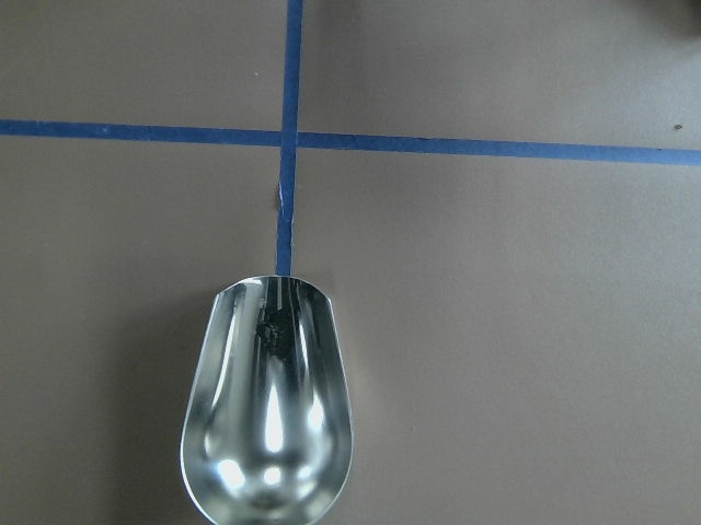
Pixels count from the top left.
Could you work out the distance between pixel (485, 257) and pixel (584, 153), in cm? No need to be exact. Just about 10 centimetres.
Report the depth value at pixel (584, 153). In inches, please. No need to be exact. Around 13 inches.
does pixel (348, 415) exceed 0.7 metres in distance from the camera no
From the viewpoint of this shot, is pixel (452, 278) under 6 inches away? no
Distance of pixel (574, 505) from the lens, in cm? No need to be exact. It's 33 centimetres away.
